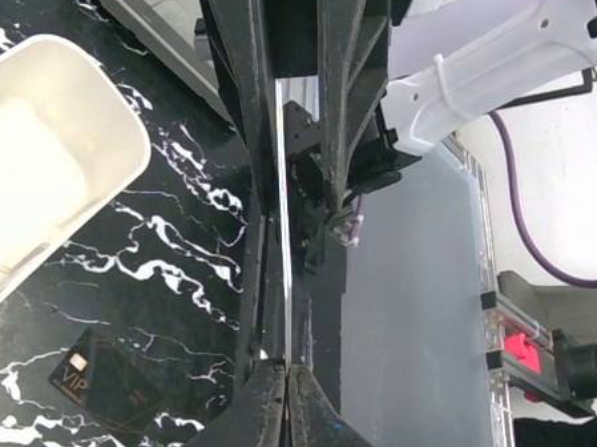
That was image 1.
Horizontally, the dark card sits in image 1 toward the left.
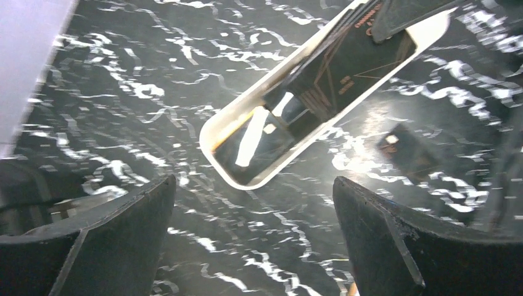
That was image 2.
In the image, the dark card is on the right.
